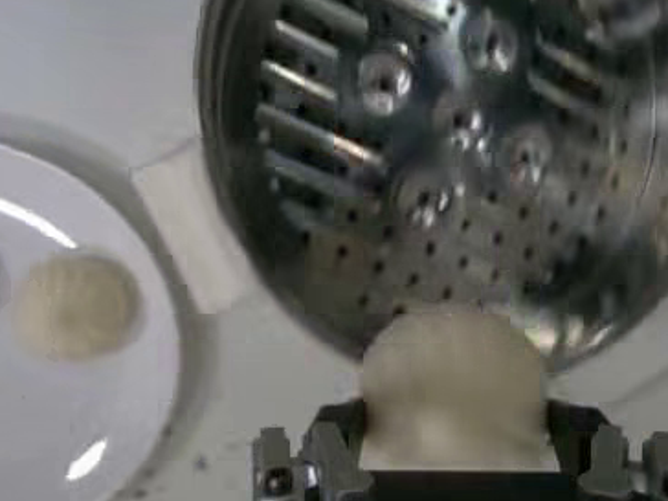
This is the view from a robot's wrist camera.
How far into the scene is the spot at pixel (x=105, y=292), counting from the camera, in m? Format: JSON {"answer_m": 0.506}
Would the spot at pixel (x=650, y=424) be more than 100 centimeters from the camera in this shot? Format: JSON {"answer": false}
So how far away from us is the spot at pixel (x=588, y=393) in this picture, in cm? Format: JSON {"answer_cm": 56.3}
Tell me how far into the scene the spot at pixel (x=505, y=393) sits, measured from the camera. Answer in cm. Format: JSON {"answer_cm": 22.0}
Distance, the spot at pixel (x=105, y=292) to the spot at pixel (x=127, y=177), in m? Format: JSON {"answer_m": 0.093}
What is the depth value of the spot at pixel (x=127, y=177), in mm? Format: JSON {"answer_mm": 495}
